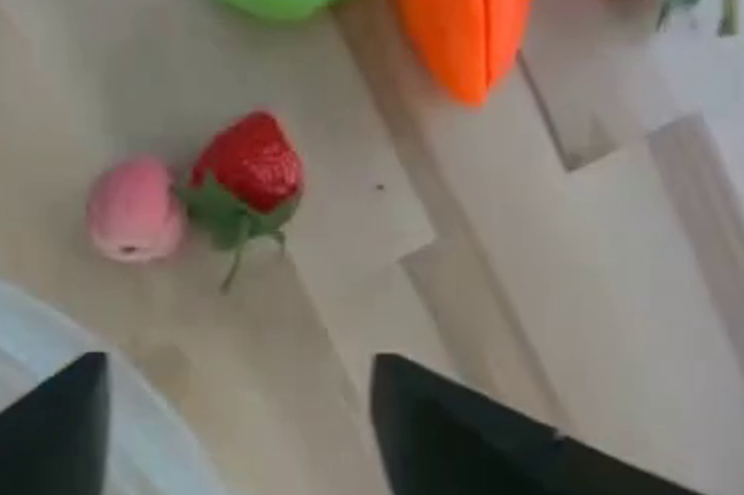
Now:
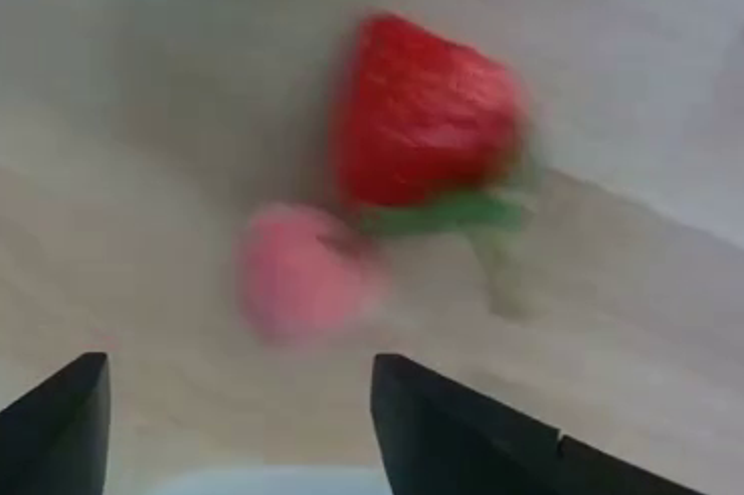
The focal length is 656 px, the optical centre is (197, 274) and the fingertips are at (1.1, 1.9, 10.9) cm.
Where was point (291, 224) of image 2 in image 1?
[160, 165]
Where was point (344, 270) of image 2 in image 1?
[167, 211]
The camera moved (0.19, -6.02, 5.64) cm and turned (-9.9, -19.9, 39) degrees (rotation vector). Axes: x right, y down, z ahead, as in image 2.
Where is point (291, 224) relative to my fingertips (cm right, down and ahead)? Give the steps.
In image 1: (160, 165)
Lens distortion: small
Corrected for the turn = (160, 165) rotated by (9.9, 19.9, -39) degrees = (273, 22)
Disparity in y = 22 − 224 = -202 px
Pixels from centre = 22 − 274 = -252 px
Depth = (focal length × move down − pixels from centre × move ahead) / disparity = (656 × (-6.02) − (-252) × 5.64) / (-202) = (-3949.12 − (-1421.28)) / (-202) = -2527.84 / (-202) = 12.5 cm
Right of the camera = (x − centre x) × depth / focal length = (291 − 197) × 12.5 / 656 = 1.8 cm
Down from the camera = (y − centre y) × depth / focal length = (224 − 274) × 12.5 / 656 = -1.0 cm
Offset = (right, down, depth) − fingertips = (1.8, -1.0, 12.5) − (1.1, 1.9, 10.9) = (0.7, -2.9, 1.6) cm
Would the fingertips close on that exact spot? no
